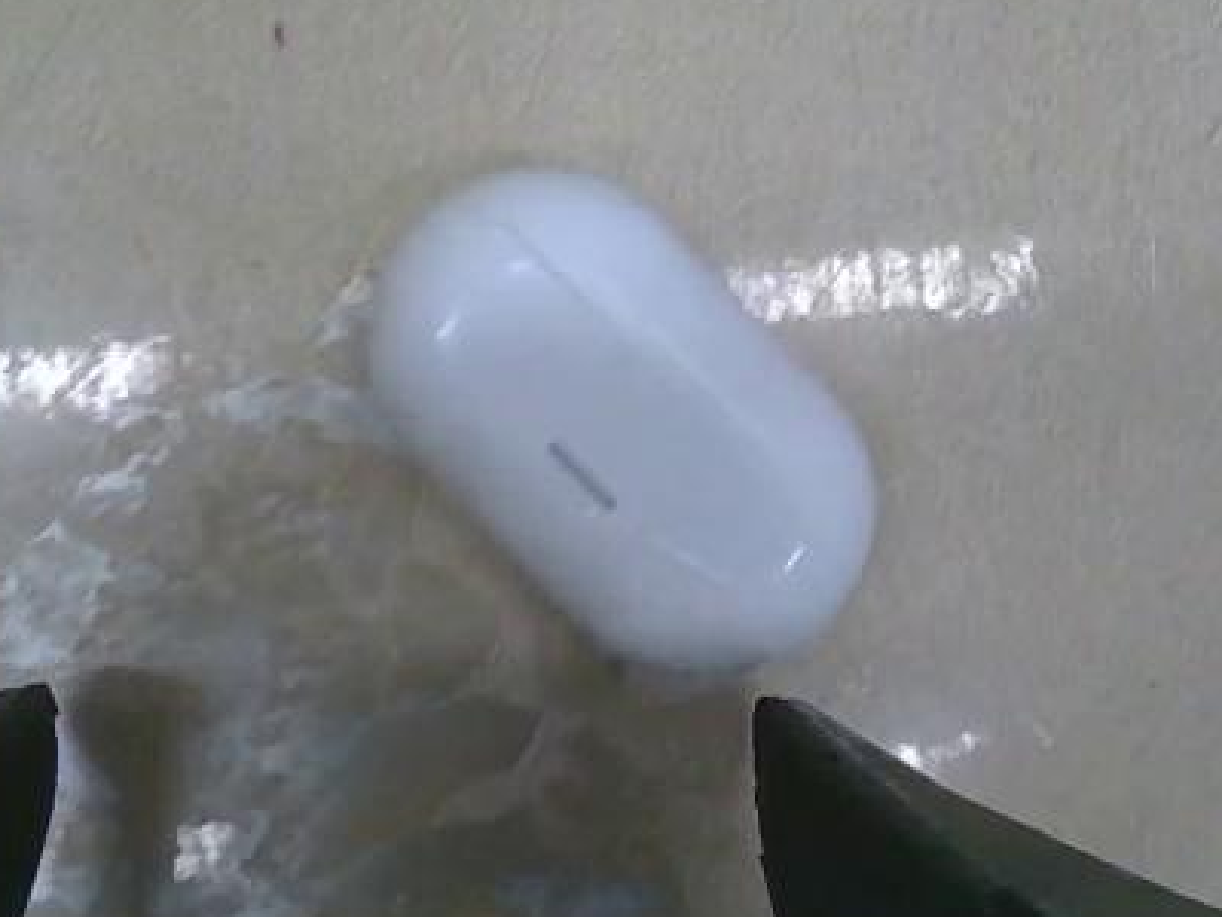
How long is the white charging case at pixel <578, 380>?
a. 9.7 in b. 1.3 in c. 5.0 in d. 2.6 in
d. 2.6 in
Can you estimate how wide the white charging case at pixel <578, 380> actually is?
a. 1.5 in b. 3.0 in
a. 1.5 in
